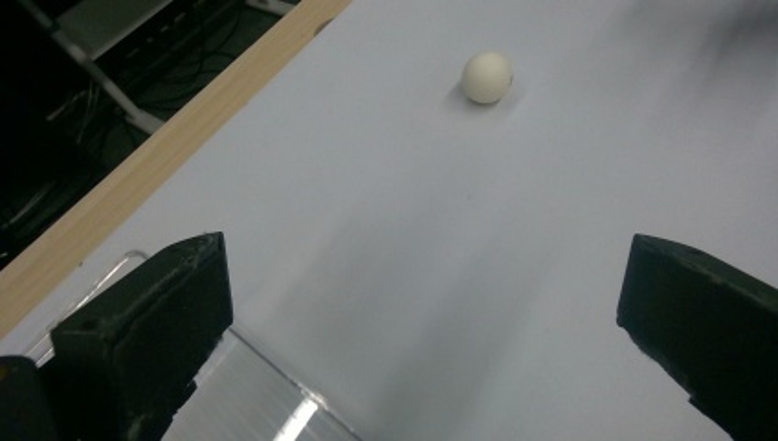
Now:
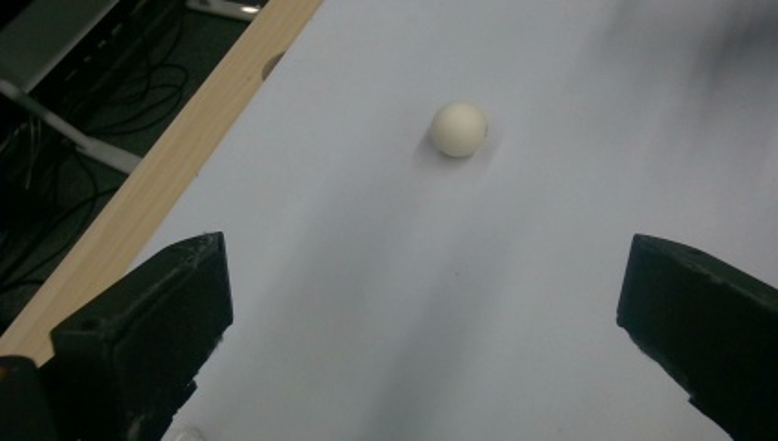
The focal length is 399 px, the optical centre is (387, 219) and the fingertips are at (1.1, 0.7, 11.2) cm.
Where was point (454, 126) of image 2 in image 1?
[483, 73]
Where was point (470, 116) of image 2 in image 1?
[498, 65]
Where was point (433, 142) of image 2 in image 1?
[463, 89]
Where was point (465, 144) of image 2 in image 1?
[491, 91]
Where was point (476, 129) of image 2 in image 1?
[502, 77]
